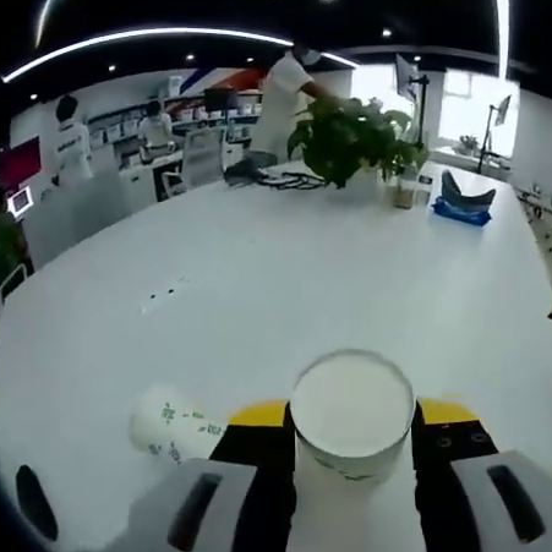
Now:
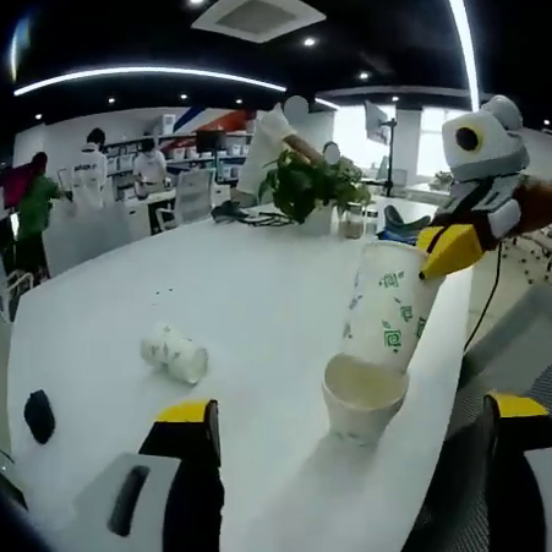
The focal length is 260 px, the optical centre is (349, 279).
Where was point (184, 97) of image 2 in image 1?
[190, 58]
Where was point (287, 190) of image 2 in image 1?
[323, 145]
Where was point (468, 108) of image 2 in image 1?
[494, 74]
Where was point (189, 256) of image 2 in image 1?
[196, 232]
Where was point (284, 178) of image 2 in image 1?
[321, 130]
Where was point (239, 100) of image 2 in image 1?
[250, 59]
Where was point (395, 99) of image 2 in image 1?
[418, 59]
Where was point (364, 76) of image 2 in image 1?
[386, 34]
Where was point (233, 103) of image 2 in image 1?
[243, 62]
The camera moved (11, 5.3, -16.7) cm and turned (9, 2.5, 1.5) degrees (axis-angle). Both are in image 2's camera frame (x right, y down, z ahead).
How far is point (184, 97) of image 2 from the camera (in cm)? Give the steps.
In image 1: (190, 58)
Lens distortion: too large to triangulate
Estimated depth ≈ 342.6 cm
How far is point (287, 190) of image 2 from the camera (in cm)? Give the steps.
In image 1: (323, 145)
Lens distortion: too large to triangulate
Estimated depth ≈ 83.1 cm
